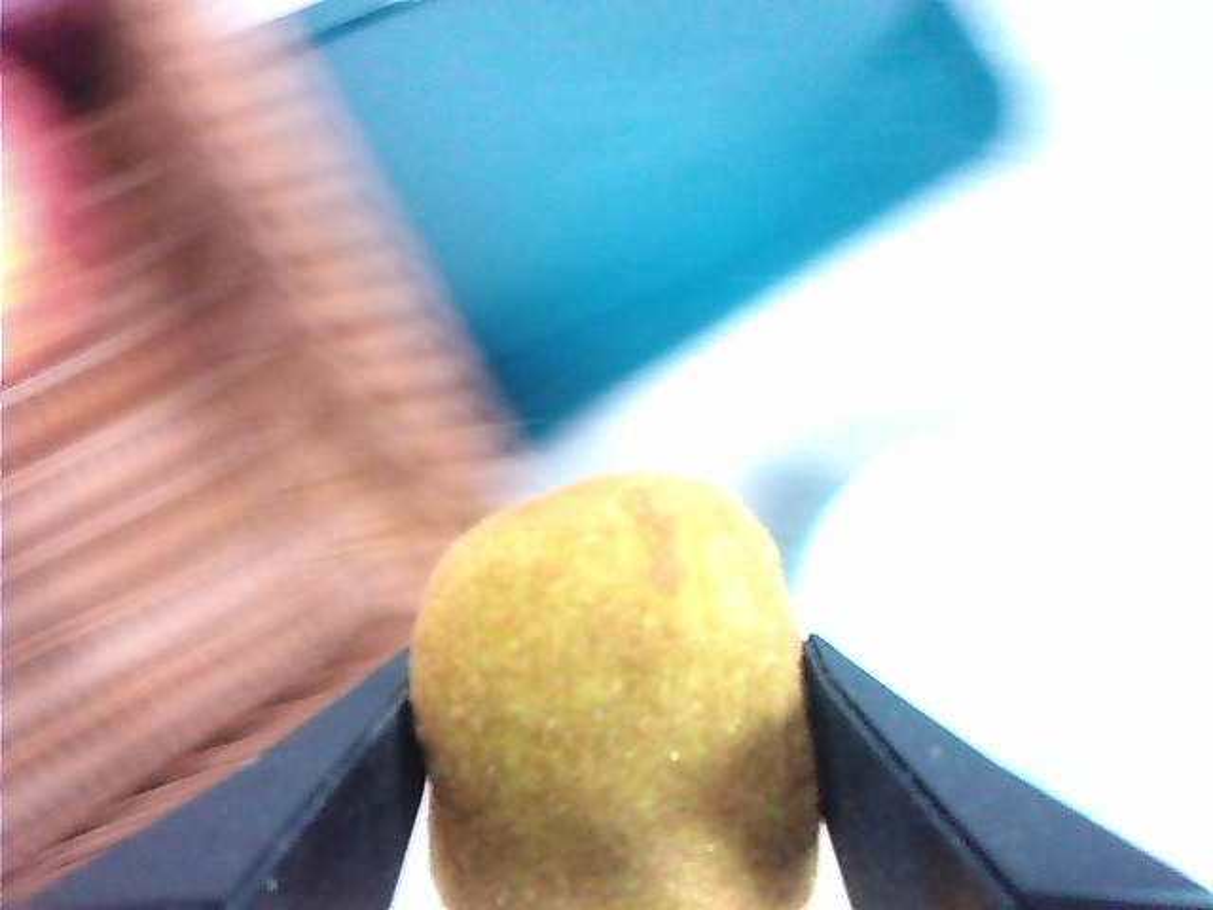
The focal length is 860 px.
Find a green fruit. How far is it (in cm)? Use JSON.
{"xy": [613, 725], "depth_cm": 9.6}
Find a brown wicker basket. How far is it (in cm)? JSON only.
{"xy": [247, 465], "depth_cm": 25.3}
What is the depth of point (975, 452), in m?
0.31
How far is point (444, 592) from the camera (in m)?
0.11
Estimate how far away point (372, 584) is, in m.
0.25
